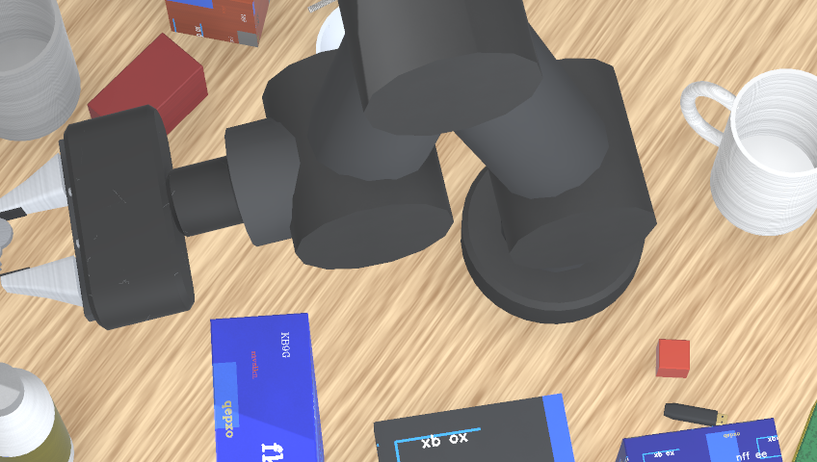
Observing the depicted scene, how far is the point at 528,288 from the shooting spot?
149.8 cm

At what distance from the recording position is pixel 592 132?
1350 millimetres

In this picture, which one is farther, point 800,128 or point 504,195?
point 800,128

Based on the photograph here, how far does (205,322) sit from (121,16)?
23.6 centimetres

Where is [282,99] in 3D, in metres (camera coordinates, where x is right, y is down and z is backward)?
(-0.073, -0.076, -1.322)

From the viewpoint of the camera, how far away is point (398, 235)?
4.352 feet

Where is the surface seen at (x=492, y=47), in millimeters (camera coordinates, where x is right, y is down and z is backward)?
(42, -91, -1130)

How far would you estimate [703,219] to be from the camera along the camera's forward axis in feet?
5.096

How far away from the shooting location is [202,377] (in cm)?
151.1

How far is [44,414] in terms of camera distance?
54.64 inches

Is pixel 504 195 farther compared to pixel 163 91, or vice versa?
pixel 163 91

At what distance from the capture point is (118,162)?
1341 millimetres

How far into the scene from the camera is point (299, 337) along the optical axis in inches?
48.44

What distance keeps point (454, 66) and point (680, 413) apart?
1.449ft

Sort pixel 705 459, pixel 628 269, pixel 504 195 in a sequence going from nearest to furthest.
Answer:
pixel 705 459 < pixel 504 195 < pixel 628 269

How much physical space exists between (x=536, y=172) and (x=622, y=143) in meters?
0.089

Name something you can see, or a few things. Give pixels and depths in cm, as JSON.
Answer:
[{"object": "mug", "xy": [771, 139], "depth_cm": 157.1}, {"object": "block", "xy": [155, 84], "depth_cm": 153.5}]

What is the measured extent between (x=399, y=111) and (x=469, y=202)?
0.357 m
